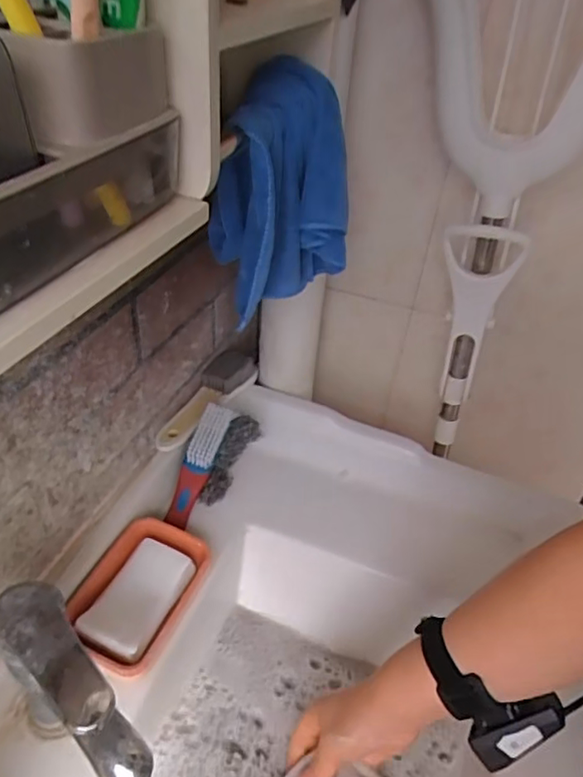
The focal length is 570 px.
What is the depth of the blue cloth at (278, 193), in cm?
49.5
